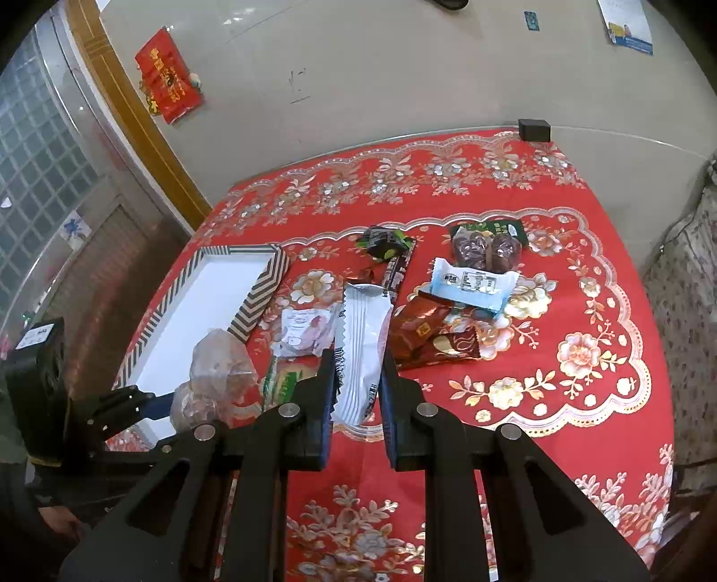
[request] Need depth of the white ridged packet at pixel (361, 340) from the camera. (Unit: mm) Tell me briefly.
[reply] Depth: 99 mm.
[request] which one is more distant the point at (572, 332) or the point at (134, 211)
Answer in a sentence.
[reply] That would be the point at (134, 211).
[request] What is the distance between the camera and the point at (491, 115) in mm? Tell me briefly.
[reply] Somewhere near 468 mm.
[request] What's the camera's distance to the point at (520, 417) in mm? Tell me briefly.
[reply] 182 mm.
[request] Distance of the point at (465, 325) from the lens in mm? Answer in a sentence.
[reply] The depth is 251 mm.
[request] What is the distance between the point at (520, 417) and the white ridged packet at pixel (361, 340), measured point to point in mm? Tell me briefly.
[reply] About 179 mm apart.
